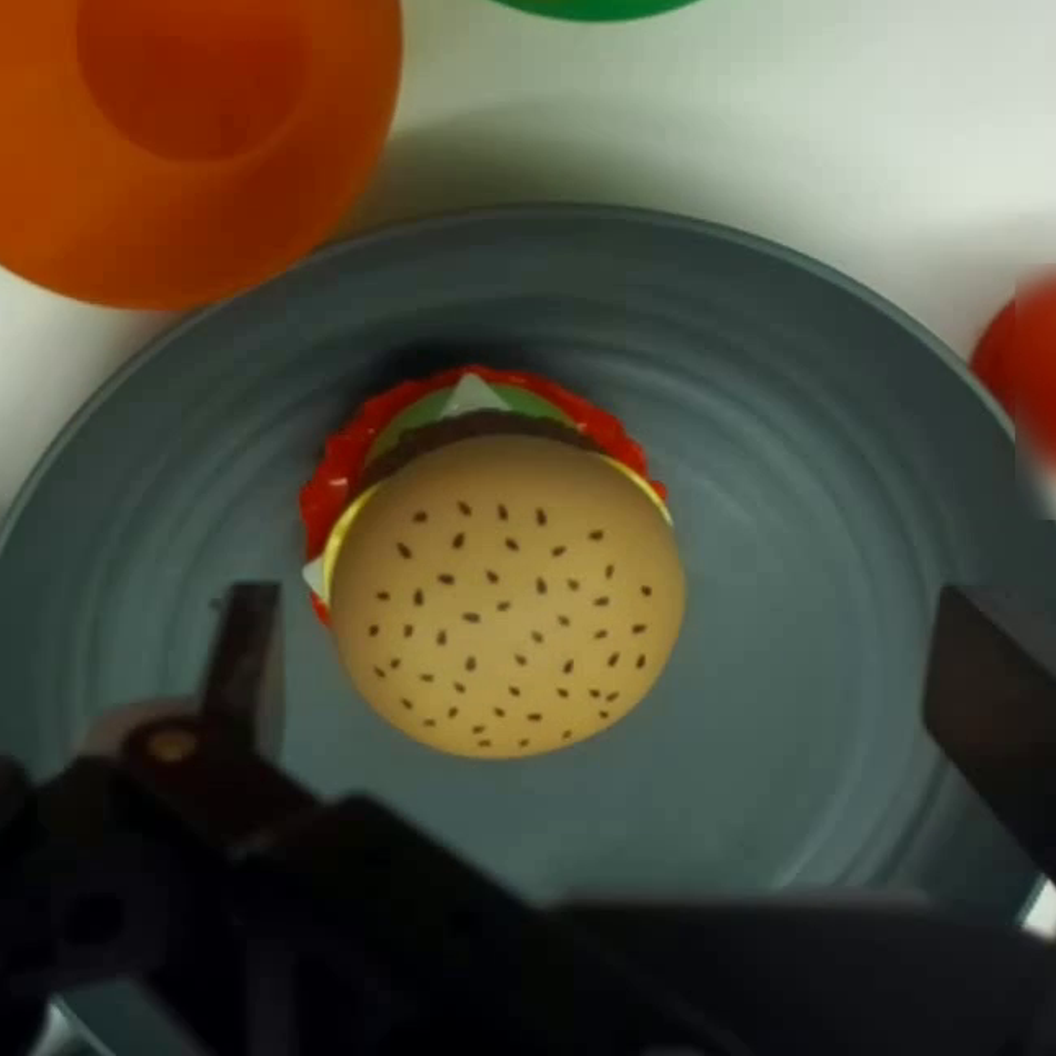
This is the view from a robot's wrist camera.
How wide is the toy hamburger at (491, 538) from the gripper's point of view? 69 millimetres
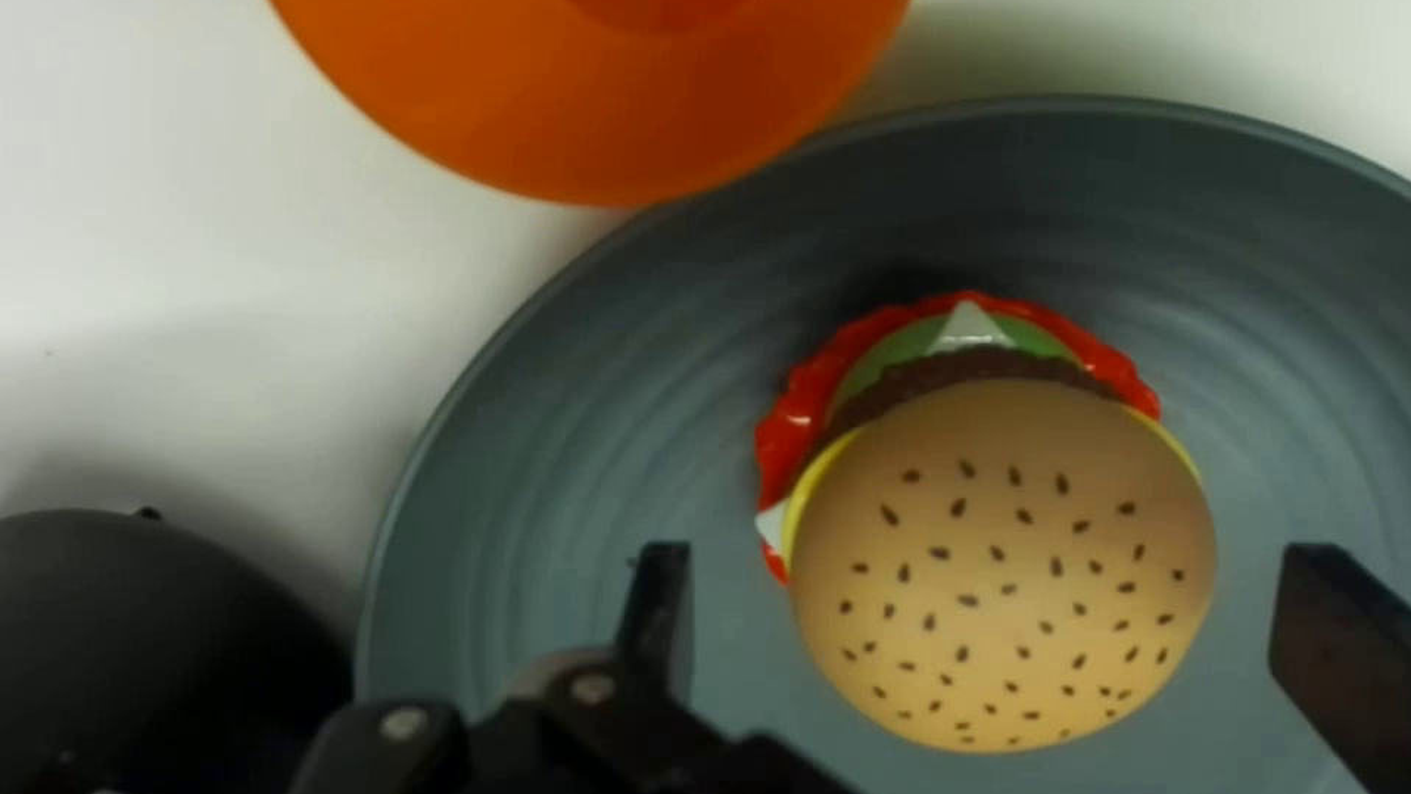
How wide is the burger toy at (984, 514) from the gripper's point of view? 64 millimetres
